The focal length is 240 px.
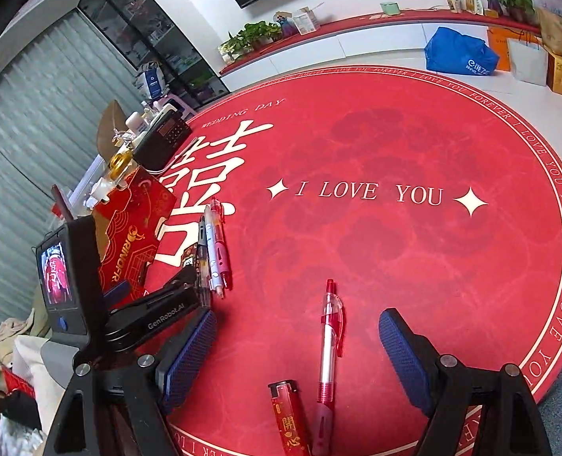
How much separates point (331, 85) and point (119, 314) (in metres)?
0.427

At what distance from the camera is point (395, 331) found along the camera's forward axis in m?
0.092

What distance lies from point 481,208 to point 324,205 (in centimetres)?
14.1

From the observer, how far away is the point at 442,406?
44 mm

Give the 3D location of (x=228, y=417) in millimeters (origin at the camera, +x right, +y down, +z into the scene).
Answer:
(-47, 155, 153)

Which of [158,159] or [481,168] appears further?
[158,159]

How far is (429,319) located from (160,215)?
37.9 centimetres

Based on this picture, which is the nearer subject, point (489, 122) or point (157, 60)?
point (489, 122)

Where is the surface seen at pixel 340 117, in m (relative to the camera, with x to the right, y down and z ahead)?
(0.075, -0.147, 0.290)

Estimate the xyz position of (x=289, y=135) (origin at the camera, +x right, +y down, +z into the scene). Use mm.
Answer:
(11, -128, 319)

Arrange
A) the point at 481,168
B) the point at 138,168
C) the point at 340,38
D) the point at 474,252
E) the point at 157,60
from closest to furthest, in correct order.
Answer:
the point at 474,252 < the point at 481,168 < the point at 138,168 < the point at 340,38 < the point at 157,60

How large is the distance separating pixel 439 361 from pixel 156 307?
17.7 cm

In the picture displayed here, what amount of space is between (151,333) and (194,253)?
0.126 metres

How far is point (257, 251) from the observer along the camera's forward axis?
0.764ft

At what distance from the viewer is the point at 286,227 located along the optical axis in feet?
0.754

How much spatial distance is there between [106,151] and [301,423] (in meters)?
2.256

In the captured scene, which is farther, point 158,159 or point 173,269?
point 158,159

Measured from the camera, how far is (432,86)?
0.799 ft

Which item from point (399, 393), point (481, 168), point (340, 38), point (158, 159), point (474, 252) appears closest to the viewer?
point (399, 393)

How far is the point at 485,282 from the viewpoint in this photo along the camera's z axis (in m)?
0.117

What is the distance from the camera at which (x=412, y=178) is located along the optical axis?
189 millimetres

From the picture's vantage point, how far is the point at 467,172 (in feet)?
0.535

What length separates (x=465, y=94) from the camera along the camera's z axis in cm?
20.9
